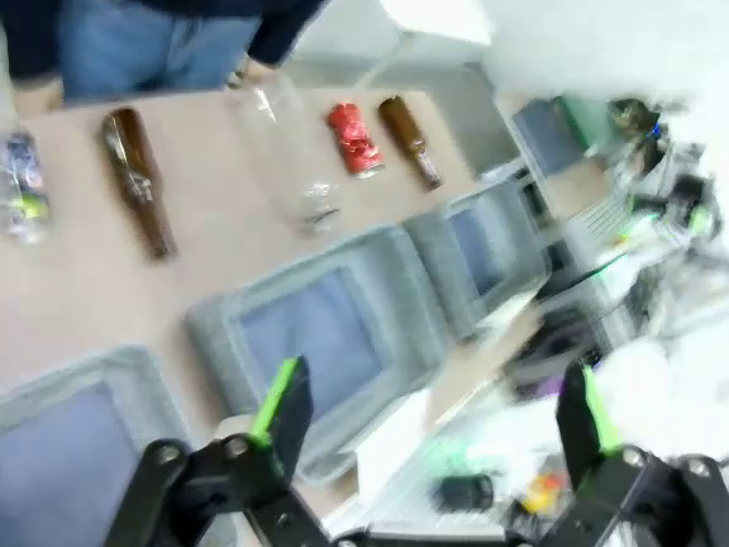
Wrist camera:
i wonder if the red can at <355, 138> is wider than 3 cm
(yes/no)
yes

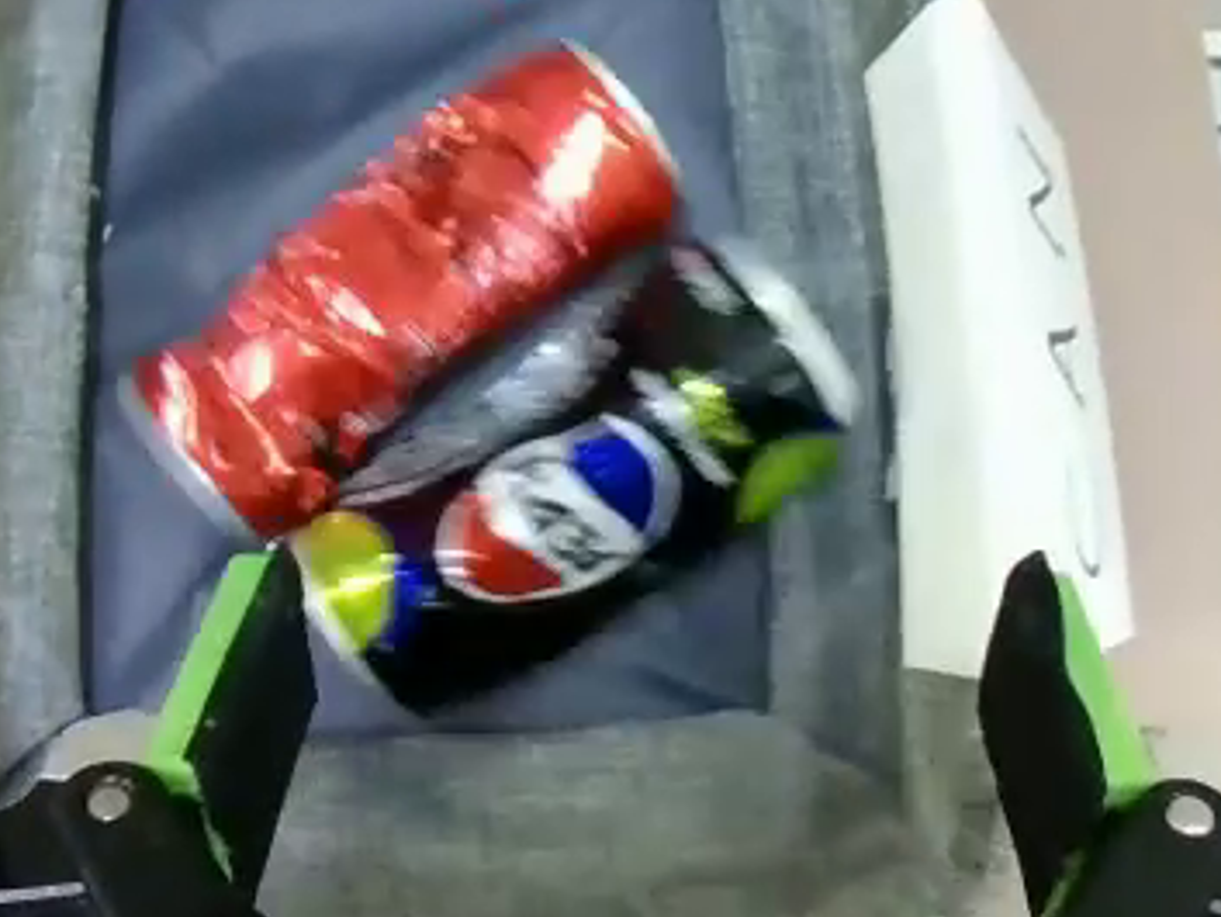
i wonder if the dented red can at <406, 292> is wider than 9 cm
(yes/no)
no

